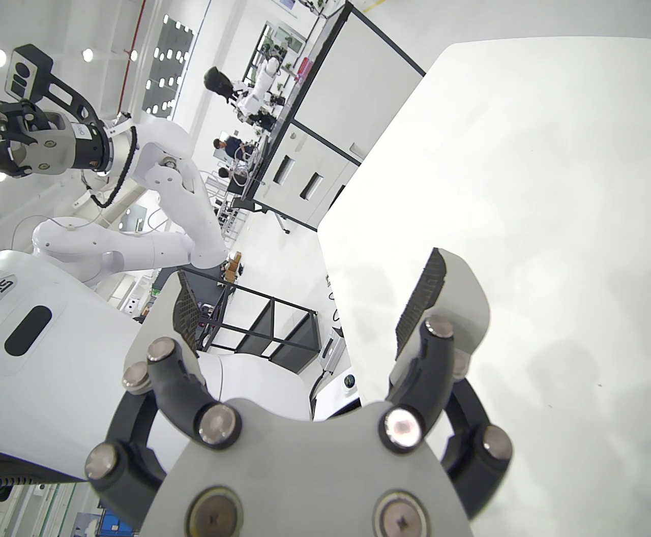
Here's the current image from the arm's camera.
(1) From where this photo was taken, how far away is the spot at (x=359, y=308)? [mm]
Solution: 489
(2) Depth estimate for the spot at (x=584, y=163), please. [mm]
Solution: 250
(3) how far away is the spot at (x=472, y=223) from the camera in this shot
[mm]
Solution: 350
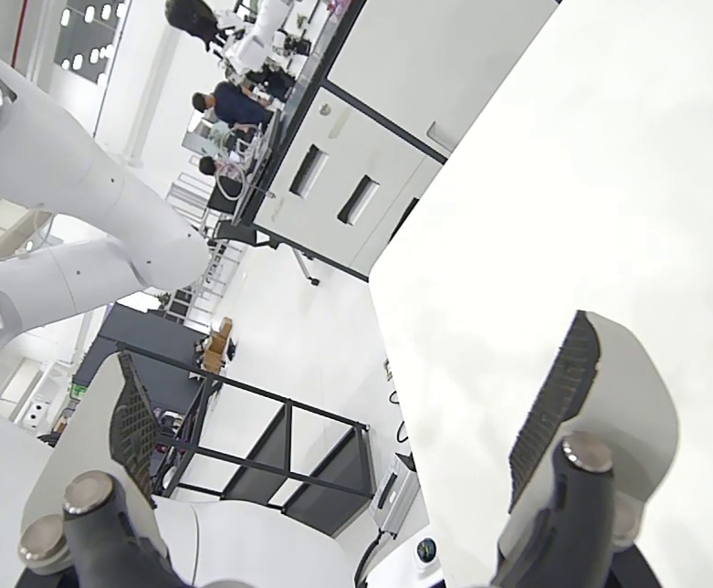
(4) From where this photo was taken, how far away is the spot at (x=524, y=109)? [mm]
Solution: 591
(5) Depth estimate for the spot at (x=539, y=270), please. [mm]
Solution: 447
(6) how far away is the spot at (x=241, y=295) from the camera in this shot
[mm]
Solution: 5866
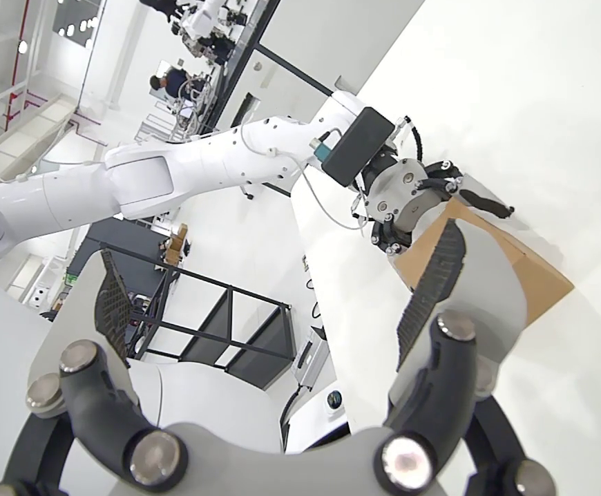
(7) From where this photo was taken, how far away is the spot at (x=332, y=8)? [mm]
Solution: 808
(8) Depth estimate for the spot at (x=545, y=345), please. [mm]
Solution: 268
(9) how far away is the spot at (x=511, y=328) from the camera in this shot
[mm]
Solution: 75
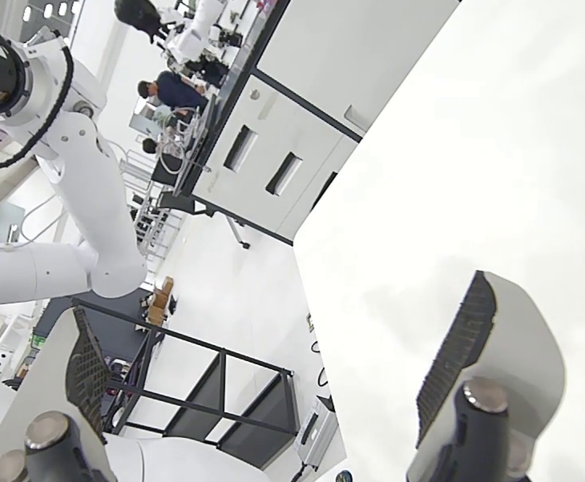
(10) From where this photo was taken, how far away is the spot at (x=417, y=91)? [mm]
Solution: 641
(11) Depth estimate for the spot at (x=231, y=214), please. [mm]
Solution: 1119
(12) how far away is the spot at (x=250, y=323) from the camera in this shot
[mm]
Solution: 2710
